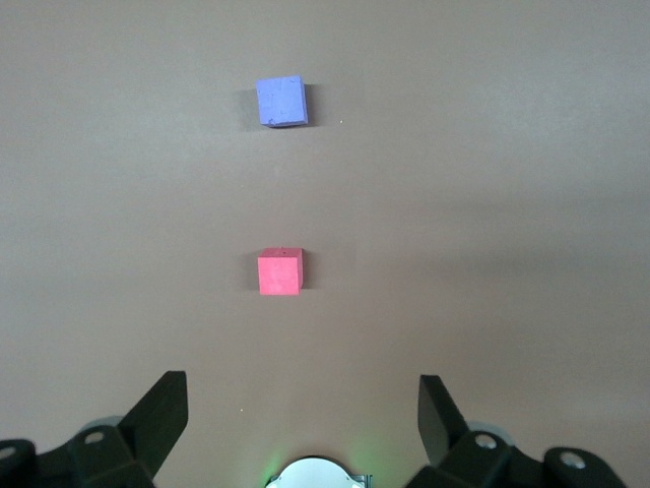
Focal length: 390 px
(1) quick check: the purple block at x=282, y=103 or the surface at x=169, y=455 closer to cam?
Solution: purple block at x=282, y=103
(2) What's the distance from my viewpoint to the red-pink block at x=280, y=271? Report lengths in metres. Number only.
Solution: 0.592
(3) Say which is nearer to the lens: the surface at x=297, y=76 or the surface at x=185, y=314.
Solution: surface at x=297, y=76
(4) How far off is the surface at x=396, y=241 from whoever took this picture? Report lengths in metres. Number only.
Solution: 0.633
